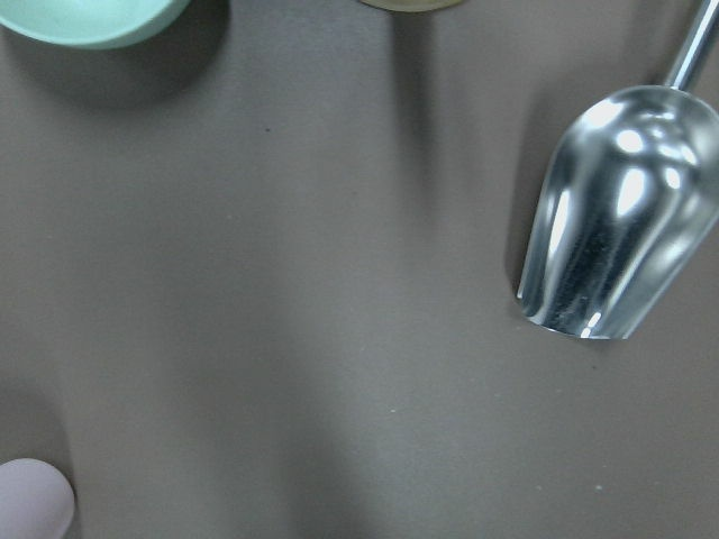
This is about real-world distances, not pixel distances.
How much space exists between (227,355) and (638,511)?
0.283 m

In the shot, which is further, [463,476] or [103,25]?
[463,476]

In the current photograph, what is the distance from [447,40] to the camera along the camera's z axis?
310 millimetres

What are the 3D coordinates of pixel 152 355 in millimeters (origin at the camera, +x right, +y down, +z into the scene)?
(-130, 54, 323)

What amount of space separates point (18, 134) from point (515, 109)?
0.299m

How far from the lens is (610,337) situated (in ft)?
1.008

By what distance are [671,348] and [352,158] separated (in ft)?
0.765

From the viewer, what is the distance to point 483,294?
0.322 metres

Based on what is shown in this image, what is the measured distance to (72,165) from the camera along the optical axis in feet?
1.025

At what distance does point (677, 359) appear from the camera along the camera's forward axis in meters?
0.328

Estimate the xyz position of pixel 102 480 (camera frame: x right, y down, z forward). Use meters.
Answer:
(-0.164, 0.135, 0.329)

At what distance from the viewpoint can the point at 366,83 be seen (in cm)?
31.1

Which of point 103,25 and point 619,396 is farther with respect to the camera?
point 619,396

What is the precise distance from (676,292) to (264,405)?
0.878 ft

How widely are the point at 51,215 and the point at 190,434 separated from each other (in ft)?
0.523

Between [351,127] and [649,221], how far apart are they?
17.8 centimetres

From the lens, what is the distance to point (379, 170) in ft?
1.034

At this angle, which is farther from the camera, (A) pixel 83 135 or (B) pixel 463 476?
(B) pixel 463 476

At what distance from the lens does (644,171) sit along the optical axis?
0.921 feet

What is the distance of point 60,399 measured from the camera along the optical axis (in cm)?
32.5

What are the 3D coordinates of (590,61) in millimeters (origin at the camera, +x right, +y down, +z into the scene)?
(138, -124, 312)
